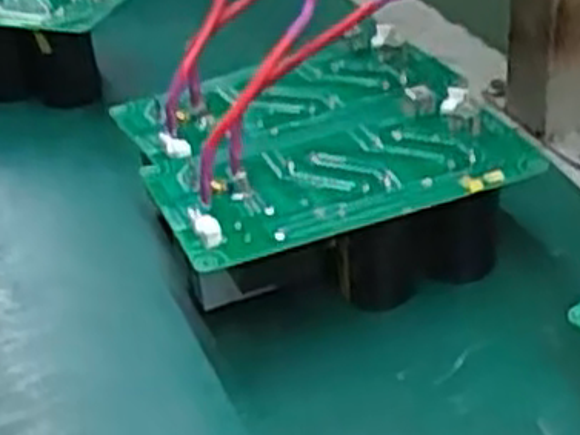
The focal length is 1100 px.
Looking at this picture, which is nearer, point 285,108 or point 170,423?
point 170,423

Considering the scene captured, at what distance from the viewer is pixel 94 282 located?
1.617ft

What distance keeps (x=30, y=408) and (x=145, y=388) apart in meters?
0.04

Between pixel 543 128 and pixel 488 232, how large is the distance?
5.31 inches

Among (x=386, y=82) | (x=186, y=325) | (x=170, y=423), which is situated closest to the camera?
(x=170, y=423)

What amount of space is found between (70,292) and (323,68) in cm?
16.1

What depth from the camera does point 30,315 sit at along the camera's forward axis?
48.2 centimetres

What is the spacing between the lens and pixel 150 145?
18.99 inches

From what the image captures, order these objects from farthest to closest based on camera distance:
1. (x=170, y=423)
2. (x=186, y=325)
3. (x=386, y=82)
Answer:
(x=386, y=82), (x=186, y=325), (x=170, y=423)

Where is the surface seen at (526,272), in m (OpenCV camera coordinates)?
(0.104, 0.024, 0.480)

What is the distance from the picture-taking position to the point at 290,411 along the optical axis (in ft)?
1.38

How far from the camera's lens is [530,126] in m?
0.58

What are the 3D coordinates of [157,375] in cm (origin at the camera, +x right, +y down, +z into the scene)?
(-5.2, 6.3, 44.0)

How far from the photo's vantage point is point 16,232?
53.5 cm

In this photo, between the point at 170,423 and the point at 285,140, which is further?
the point at 285,140

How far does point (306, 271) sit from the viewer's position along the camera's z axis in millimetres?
443

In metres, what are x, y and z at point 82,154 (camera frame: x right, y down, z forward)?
(-0.109, -0.033, 0.587)

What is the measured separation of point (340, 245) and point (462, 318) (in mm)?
63

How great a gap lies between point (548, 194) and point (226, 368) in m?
0.19

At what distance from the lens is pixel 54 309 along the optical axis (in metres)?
0.48

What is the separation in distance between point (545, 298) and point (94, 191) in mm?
232

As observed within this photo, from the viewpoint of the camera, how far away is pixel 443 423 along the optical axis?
40.8 centimetres
